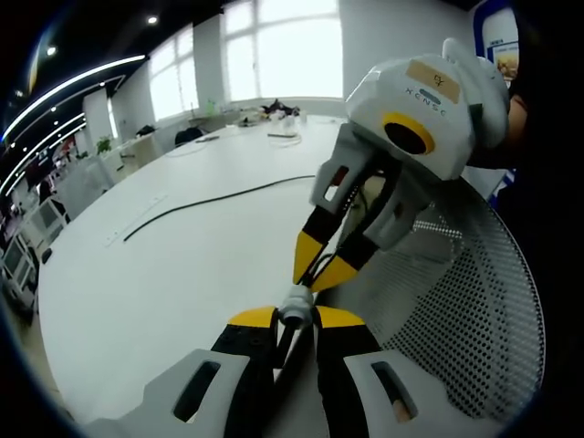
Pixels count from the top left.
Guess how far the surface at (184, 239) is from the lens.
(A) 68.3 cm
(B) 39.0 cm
(B) 39.0 cm

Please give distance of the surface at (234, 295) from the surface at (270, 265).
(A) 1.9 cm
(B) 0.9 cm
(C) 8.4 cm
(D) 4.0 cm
(C) 8.4 cm

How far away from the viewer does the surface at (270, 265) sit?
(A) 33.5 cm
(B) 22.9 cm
(A) 33.5 cm

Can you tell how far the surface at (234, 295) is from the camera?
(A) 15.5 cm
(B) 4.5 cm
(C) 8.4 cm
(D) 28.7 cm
(D) 28.7 cm

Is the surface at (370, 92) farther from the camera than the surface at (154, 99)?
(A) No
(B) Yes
(A) No

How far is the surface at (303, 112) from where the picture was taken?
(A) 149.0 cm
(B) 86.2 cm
(A) 149.0 cm

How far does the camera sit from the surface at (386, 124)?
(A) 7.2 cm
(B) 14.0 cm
(A) 7.2 cm

